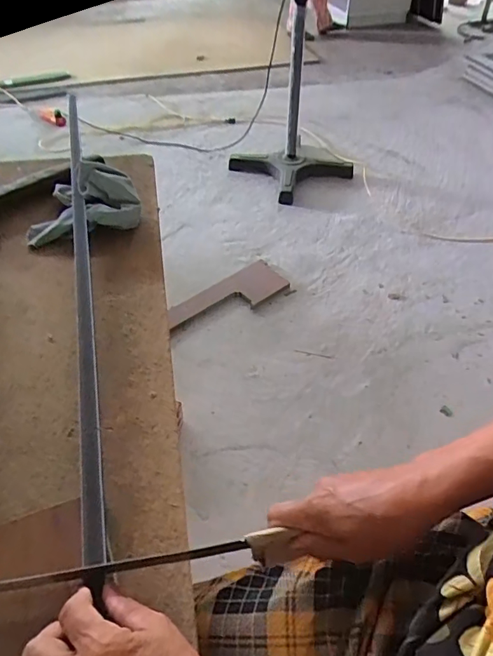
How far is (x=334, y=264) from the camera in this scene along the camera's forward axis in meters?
1.504

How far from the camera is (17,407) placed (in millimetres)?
480

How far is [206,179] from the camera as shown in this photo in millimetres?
1702

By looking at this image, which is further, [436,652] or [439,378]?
[439,378]

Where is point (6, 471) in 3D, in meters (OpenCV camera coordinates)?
(-0.220, 0.131, 0.439)

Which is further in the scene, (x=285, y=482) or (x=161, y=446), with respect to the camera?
(x=285, y=482)

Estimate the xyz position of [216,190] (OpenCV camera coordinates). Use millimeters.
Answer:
(-105, -485, 1687)

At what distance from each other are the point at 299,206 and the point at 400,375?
0.740 meters

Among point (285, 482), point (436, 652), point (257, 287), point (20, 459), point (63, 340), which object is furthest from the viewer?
point (257, 287)

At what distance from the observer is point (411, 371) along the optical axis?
121.9 centimetres

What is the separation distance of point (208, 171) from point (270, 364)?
845 mm

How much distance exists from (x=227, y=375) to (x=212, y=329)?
15.4 cm

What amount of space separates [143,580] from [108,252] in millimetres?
419

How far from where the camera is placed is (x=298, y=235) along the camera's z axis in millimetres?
1562

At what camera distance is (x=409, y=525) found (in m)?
0.340

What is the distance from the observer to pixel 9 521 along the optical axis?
400mm

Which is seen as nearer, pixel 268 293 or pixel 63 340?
pixel 63 340

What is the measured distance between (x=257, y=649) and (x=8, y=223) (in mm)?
619

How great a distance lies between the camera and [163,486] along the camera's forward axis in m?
0.438

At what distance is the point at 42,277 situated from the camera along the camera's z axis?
0.608m

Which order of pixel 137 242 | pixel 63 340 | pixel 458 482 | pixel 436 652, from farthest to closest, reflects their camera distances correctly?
1. pixel 137 242
2. pixel 63 340
3. pixel 458 482
4. pixel 436 652

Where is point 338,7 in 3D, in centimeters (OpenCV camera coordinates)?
(47.3, -164.6, 244.3)

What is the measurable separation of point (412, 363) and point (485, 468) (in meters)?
0.930
